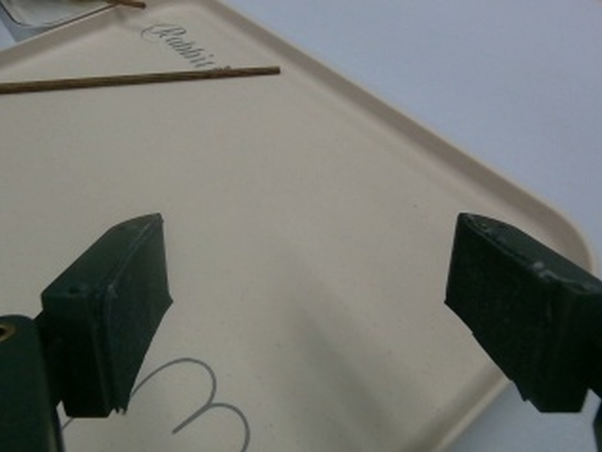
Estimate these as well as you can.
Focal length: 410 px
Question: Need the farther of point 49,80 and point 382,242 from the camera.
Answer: point 49,80

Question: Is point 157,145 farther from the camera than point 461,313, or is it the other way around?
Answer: point 157,145

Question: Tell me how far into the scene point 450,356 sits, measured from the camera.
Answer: 15.9cm

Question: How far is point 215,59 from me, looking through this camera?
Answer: 29.8cm

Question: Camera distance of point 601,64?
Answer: 27.6cm

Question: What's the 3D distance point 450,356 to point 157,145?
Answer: 19.4cm

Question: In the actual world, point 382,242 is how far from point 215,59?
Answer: 19.5cm

